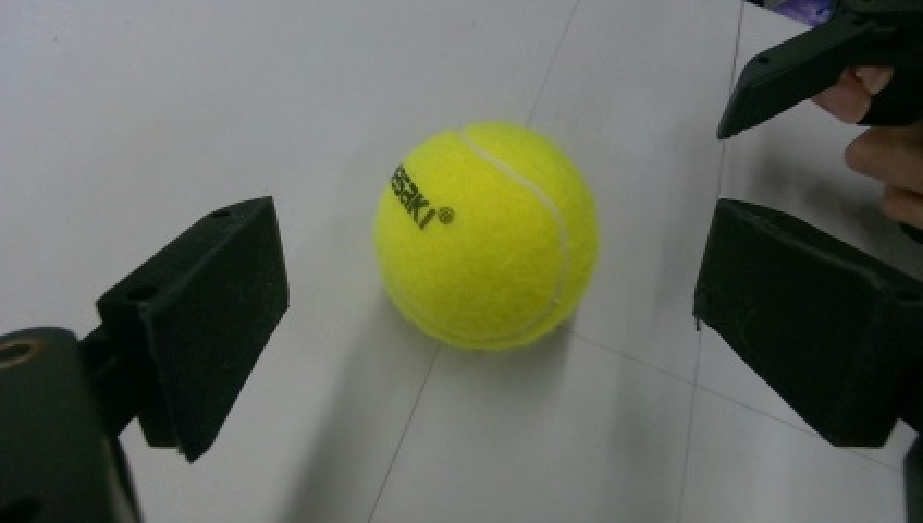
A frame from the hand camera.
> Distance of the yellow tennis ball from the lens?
11.4 cm
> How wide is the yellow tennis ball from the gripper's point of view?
6.1 cm
